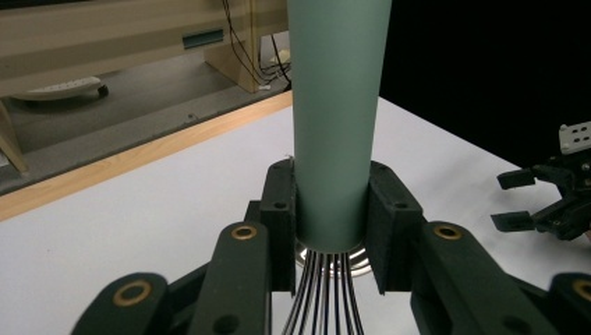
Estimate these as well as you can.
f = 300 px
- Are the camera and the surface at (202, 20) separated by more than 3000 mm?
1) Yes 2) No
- 2
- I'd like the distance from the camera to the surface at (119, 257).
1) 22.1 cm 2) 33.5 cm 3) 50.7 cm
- 2
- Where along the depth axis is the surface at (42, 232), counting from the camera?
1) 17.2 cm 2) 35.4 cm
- 2
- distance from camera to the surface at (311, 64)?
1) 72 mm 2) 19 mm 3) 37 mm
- 1
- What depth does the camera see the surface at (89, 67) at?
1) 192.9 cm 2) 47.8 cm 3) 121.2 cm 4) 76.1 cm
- 3
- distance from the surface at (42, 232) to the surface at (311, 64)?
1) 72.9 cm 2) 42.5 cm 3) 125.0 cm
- 2
